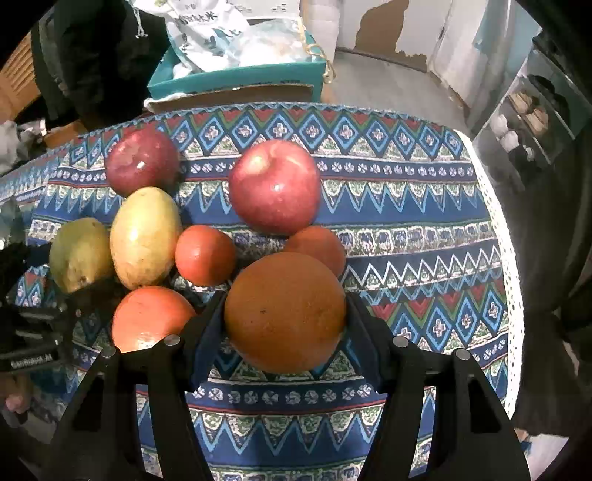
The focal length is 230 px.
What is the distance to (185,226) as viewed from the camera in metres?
0.20

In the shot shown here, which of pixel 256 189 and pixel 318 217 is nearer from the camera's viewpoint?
pixel 256 189

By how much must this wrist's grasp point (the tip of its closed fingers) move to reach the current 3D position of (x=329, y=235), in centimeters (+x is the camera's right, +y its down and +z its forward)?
(2.9, -3.9, 2.8)

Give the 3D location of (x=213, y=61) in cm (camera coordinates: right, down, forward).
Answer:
(-15.1, -36.8, 35.0)

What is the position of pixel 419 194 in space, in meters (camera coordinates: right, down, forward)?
(0.139, -0.047, 0.207)

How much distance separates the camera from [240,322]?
94 millimetres

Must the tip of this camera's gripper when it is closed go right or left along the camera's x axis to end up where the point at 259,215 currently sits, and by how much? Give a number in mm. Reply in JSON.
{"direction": "left", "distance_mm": 19}

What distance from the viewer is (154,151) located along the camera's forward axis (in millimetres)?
159

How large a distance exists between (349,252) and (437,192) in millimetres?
127

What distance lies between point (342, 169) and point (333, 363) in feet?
0.58

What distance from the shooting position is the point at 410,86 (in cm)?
96.6

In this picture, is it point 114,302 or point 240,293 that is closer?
point 240,293

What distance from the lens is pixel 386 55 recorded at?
105.5 cm

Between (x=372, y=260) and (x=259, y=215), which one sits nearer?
(x=259, y=215)

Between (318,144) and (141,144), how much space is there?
17.1 centimetres

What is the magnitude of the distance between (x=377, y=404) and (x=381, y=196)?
0.624 feet

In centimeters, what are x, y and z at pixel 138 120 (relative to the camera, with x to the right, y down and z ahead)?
(-19.1, -15.3, 22.0)

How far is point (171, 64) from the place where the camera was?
0.38 meters

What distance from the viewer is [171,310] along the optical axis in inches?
4.94

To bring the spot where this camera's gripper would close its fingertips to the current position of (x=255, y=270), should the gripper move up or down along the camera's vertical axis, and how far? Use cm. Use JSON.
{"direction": "up", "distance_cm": 2.2}

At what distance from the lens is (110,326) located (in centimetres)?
15.5

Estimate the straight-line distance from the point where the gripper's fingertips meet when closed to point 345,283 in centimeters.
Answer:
7.0

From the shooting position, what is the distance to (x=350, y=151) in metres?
0.22

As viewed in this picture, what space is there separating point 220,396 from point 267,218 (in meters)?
0.14

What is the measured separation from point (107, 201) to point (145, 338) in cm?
17.9

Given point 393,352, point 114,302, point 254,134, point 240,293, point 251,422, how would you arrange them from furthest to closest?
point 254,134 → point 114,302 → point 251,422 → point 240,293 → point 393,352

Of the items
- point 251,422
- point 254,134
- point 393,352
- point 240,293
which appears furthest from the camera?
point 254,134
